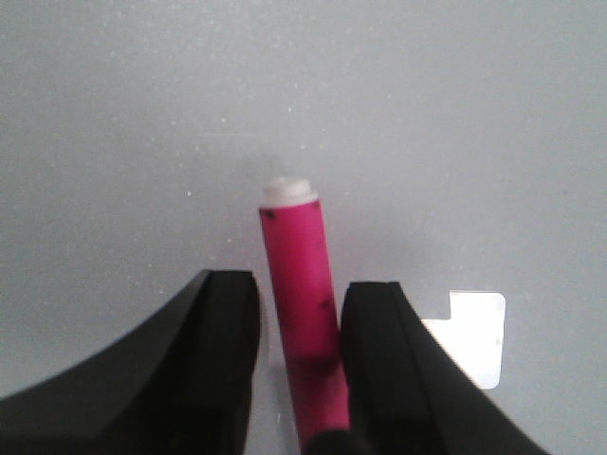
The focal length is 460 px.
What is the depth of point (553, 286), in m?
0.13
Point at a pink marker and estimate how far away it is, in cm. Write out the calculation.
Location: (291, 215)
Opposite edges: (278, 314), (334, 306)
Span in pixels = √((334 - 278)² + (314 - 306)²) = 57 px
Actual span ≈ 1.4 cm
Depth = focal length × actual span / span in pixels = 460 × 1.4 / 57 = 11.3 cm
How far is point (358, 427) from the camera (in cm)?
8.3
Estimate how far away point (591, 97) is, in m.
0.13
